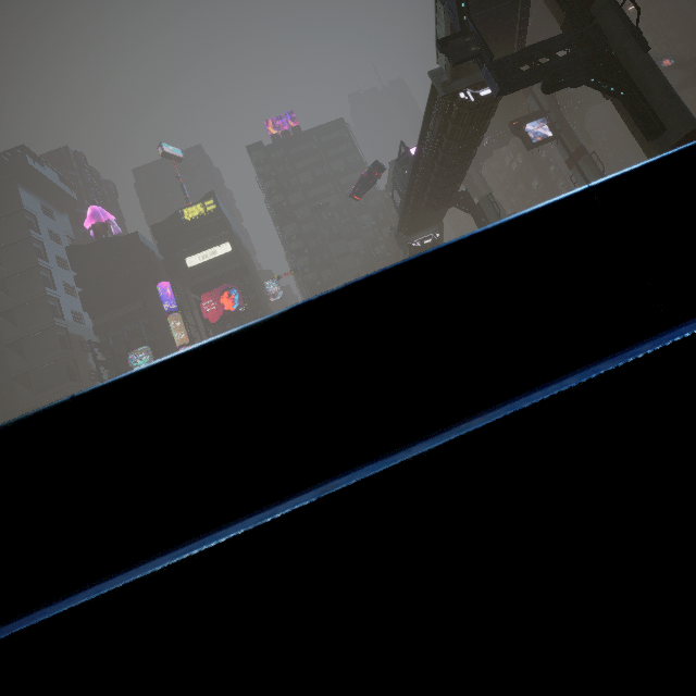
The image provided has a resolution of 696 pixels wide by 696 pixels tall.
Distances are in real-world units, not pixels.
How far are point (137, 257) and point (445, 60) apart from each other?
179ft

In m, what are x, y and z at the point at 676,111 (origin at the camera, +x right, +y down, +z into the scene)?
(14.55, -10.46, 15.39)

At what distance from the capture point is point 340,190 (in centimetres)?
5931

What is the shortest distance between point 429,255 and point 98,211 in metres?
78.0

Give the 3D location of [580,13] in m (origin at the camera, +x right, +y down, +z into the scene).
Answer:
(11.34, -16.34, 17.00)

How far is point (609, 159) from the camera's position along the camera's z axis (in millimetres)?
57125

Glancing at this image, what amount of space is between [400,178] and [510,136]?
94.3 ft

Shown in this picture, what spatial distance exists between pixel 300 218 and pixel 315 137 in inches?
612

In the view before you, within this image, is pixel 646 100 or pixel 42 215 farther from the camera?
pixel 42 215

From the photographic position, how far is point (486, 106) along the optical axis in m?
21.6

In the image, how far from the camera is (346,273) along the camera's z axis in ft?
181

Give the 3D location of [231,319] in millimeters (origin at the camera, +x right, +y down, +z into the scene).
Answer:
(-18886, -4656, 56219)

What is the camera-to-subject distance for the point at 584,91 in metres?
47.6

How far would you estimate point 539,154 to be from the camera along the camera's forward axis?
62344 millimetres

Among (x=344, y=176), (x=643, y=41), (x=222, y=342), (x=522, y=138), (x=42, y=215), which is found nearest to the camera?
(x=222, y=342)

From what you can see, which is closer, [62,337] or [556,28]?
[556,28]

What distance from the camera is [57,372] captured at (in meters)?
59.0

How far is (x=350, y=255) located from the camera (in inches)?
2191

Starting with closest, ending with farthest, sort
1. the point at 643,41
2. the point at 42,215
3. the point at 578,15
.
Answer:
the point at 643,41, the point at 578,15, the point at 42,215

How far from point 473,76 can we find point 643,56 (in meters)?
8.29

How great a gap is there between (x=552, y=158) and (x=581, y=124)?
8.10m

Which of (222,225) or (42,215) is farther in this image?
(42,215)

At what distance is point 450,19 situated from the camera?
1745cm
